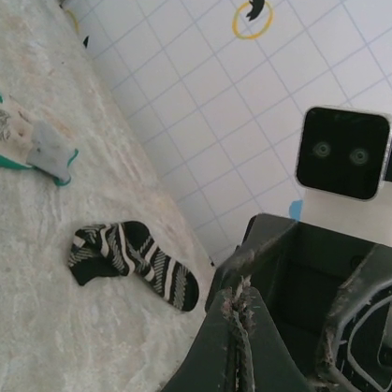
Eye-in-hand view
<question>Based on this wrist cam shot, is the striped sock at (134, 261) left of where the TCP is now? Answer in JSON.</question>
<answer>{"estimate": true}</answer>
<question>Depth of the striped sock at (134, 261) from the viewer? Give it in millimeters. Answer in JSON.</question>
<answer>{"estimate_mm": 505}</answer>
